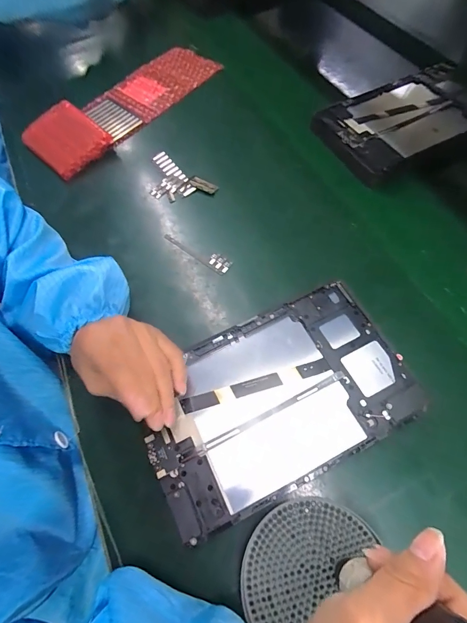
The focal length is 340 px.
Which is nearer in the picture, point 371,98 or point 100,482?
point 100,482

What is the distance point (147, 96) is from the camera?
565 millimetres

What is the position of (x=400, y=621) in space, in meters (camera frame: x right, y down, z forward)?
(0.075, 0.140, 0.150)

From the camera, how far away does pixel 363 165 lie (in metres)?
0.446

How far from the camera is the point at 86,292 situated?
32.0 centimetres

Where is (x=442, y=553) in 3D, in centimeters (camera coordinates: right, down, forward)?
(10.3, 11.9, 16.3)

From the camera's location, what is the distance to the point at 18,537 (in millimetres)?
288

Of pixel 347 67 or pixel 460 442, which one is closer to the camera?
pixel 460 442

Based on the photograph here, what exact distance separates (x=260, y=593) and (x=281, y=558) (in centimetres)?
2.9

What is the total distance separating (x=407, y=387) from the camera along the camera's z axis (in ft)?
0.978

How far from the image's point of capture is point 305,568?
26.2 centimetres

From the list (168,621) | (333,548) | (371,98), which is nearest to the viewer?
(168,621)

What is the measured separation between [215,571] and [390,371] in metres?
0.226

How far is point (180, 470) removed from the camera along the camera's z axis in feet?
0.934

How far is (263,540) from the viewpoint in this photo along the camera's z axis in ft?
0.898

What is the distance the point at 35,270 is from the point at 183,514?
26.1cm

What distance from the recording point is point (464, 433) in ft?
0.976

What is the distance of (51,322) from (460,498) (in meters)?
0.383

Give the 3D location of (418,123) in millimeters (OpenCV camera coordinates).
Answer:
(258, -261, 465)

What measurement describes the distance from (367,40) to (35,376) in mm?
791

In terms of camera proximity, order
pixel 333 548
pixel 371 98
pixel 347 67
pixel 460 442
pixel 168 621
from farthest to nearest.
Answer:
pixel 347 67, pixel 371 98, pixel 460 442, pixel 333 548, pixel 168 621

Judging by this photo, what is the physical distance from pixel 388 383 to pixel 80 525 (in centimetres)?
34.4

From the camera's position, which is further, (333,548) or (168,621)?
(333,548)
